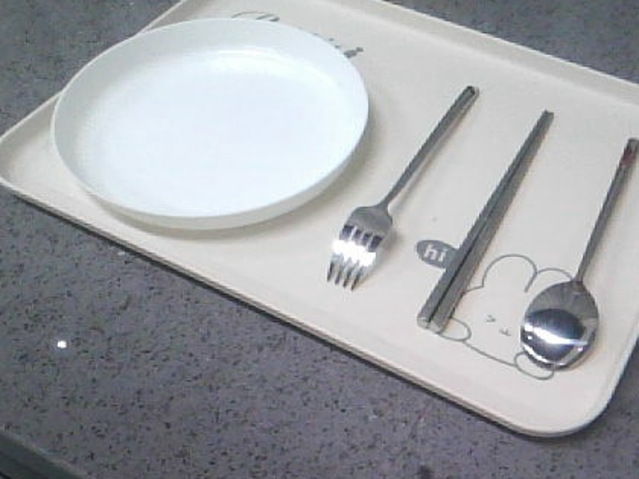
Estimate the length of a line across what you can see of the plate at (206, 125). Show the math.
Physical size: about 18.3 cm
Edge pixels: (52, 123), (365, 123)
Apparent size = 365 - 52 = 313 px
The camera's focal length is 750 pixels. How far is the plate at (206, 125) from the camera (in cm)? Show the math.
Distance from the camera = focal length * physical size / apparent size = 750 * 18.3 / 313 = 43.8 cm
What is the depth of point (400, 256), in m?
0.412
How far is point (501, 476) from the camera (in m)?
0.339
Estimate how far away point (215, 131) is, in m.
0.460
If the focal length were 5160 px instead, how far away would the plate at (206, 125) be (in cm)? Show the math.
Distance from the camera = focal length * physical size / apparent size = 5160 * 18.3 / 313 = 301.7 cm
